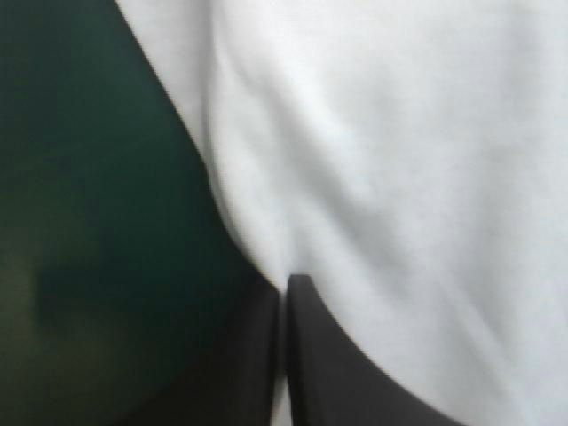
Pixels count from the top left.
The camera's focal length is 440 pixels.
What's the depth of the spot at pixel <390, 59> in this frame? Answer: around 0.120 metres
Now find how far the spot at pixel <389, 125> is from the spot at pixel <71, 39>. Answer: around 0.084 metres
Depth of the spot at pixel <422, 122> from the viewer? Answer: around 0.123 metres
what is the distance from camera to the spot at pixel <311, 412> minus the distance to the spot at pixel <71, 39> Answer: around -0.048 metres
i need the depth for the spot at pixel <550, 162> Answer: around 0.129 metres
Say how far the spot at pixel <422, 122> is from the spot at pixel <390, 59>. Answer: around 0.020 metres
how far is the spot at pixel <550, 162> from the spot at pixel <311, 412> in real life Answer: around 0.108 metres
